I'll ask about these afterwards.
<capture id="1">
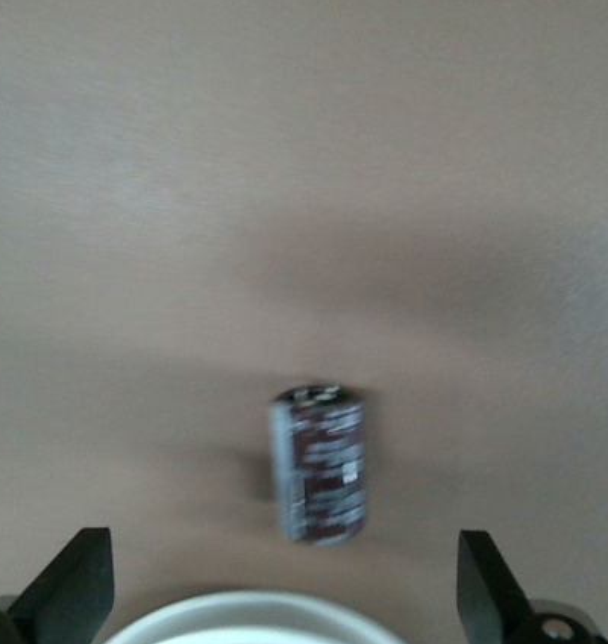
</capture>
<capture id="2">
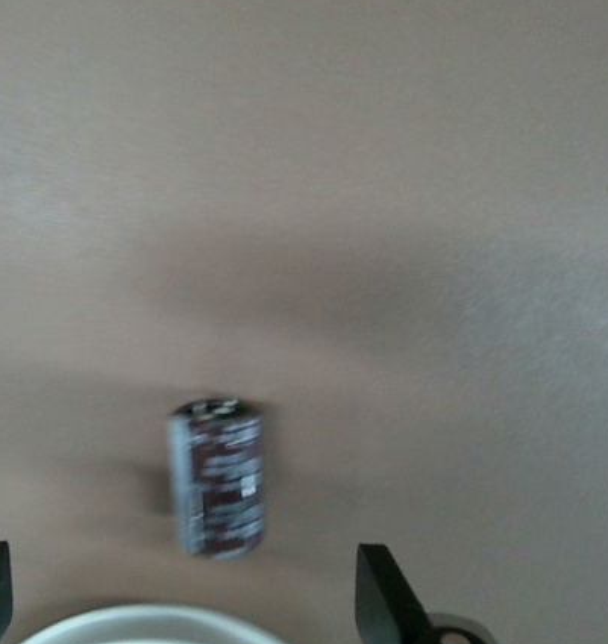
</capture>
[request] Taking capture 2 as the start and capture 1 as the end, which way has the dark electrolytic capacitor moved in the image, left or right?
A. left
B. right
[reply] B
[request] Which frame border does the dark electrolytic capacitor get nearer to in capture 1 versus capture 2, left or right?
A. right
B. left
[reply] A
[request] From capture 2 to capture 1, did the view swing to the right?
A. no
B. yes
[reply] A
